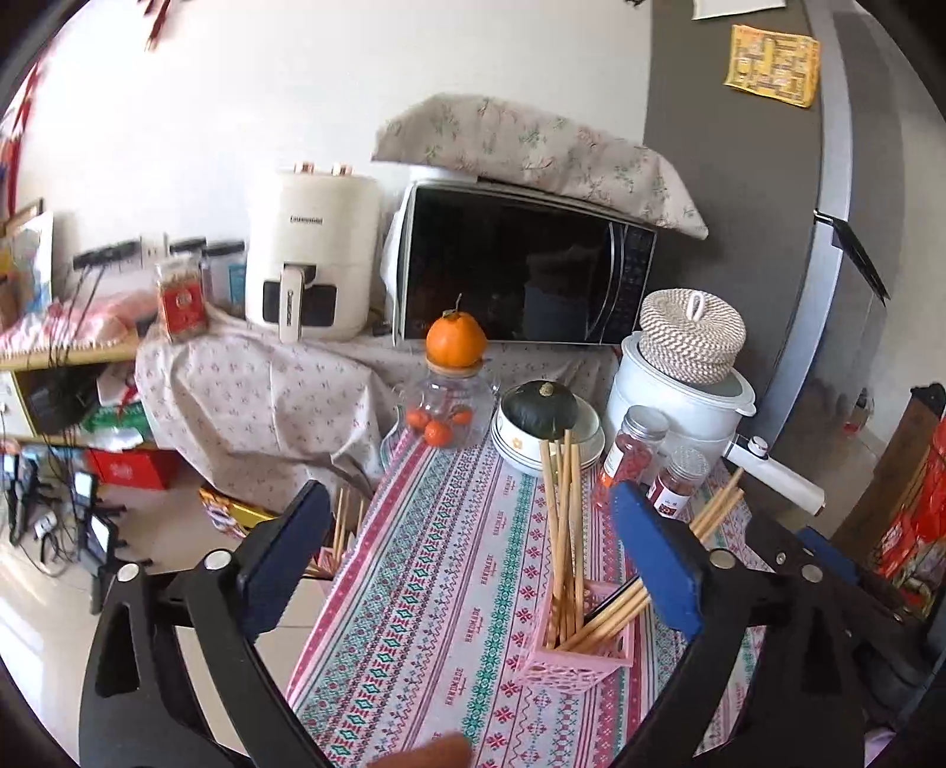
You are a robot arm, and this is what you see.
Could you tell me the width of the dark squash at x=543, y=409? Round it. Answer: 0.11 metres
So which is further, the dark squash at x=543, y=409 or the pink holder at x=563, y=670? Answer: The dark squash
